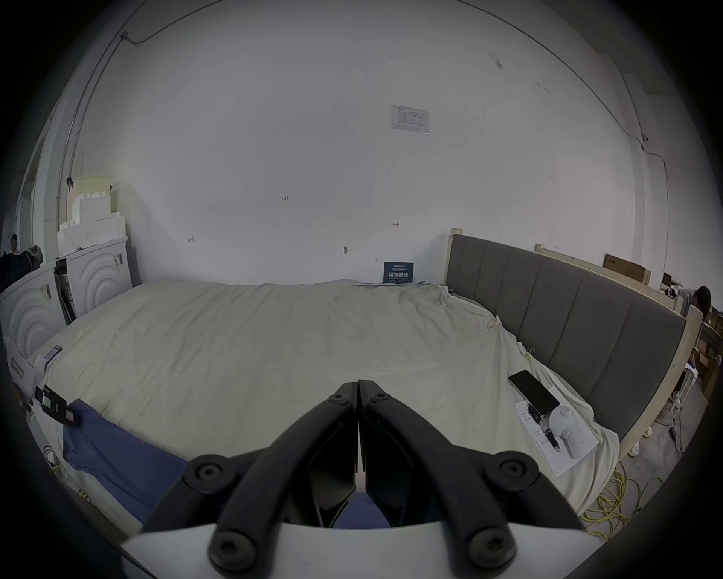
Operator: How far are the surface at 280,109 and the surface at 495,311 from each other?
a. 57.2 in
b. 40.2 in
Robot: a
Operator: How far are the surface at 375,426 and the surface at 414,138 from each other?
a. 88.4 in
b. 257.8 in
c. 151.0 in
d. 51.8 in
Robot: d
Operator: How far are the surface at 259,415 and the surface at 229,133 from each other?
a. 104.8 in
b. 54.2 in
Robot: b
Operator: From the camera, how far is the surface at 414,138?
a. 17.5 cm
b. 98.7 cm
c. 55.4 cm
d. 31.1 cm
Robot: b
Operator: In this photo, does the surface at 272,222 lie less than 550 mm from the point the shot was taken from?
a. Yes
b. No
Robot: b
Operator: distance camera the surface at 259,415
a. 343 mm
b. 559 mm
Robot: a
